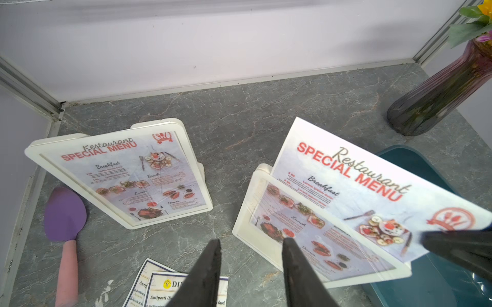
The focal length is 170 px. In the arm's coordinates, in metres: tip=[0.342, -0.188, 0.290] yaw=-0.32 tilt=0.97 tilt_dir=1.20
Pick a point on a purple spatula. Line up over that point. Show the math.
Purple spatula: at (65, 212)
Going straight down, the gripper lands at: (239, 251)
Gap right in the image ≈ -0.349 m
Gap up in the image ≈ 0.065 m
Image right, in the arm's axes = (cos(yaw), sin(yaw)) = (cos(-0.32), sin(-0.32)) = (0.949, -0.315)
Image up, in the arm's axes = (-sin(yaw), cos(yaw)) = (0.315, 0.949)
Move = gap right * image right + gap up * image up = -0.349 * (0.949, -0.315) + 0.065 * (0.315, 0.949) = (-0.311, 0.172) m
New position = tip + move = (0.342, -0.188) + (-0.311, 0.172) = (0.031, -0.016) m
Length of the move = sqrt((-0.311)^2 + 0.172^2) = 0.355 m
Lined up to begin with (within 0.02 m)? 0.355 >= 0.02, so no
